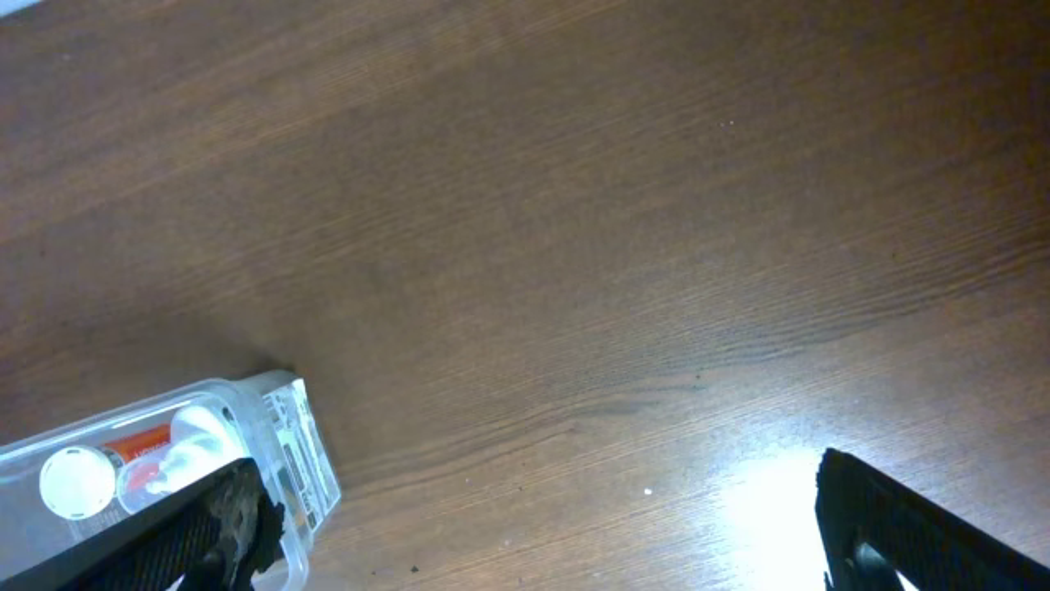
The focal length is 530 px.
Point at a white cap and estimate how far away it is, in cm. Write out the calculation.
Pixel: (77, 475)
Endpoints: (40, 483), (114, 483)
Size in pixels = 114 − 40 = 74 px
Physical size ≈ 3.5 cm
Distance = focal length × physical size / size in pixels = 530 × 3.5 / 74 = 25.1 cm
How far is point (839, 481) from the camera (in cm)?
8.4
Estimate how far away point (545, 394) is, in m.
0.386
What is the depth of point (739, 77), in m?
0.371
